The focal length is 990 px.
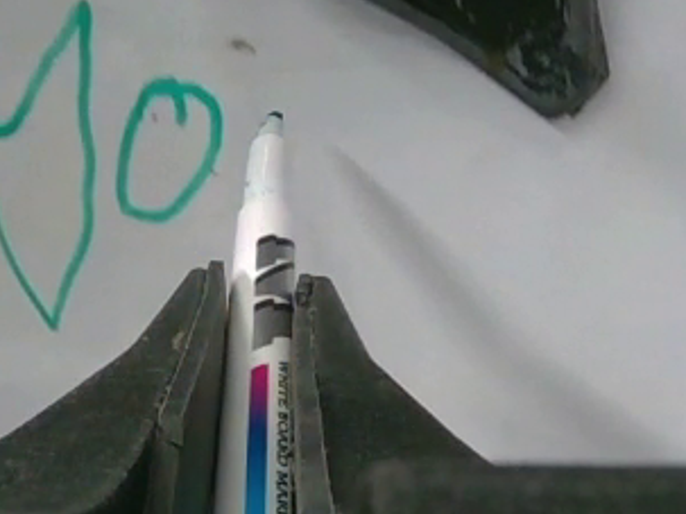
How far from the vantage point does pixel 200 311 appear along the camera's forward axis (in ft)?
0.42

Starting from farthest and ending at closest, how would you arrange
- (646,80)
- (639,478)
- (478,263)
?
(478,263) > (646,80) > (639,478)

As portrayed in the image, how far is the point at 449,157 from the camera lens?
0.20 m

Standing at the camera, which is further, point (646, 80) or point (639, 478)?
point (646, 80)

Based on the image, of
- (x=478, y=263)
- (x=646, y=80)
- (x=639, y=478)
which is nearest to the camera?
(x=639, y=478)

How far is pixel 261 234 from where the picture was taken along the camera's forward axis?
15.5 centimetres

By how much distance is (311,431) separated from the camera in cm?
8.9

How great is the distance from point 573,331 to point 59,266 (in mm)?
126

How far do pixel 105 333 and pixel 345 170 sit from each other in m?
0.09

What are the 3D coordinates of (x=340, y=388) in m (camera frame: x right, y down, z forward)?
(0.000, 0.013, 0.100)

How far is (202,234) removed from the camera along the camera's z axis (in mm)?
230

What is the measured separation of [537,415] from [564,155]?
66 mm

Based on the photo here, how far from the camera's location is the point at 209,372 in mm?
113

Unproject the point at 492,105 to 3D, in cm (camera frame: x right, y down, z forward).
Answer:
(3.0, -3.1, 19.8)

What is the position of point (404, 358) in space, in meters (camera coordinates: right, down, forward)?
(0.014, 0.023, 0.234)

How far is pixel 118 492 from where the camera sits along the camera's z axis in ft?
0.23

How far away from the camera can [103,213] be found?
235 mm

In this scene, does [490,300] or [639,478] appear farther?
[490,300]

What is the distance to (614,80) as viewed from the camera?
0.19 metres

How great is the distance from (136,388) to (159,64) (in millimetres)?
126

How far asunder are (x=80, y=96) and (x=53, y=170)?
2.3cm

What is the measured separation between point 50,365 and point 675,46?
177 mm
